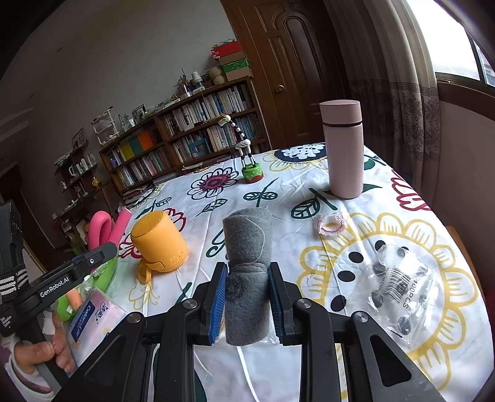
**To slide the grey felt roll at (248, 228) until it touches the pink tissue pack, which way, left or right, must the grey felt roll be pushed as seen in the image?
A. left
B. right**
A

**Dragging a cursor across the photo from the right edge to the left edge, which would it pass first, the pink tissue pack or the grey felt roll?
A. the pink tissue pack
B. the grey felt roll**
B

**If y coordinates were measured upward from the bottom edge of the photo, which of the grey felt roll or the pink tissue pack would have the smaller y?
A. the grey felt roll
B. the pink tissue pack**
B

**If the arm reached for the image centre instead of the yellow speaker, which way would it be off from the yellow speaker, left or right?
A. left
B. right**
B

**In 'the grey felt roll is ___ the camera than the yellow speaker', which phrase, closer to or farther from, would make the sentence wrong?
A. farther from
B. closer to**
A

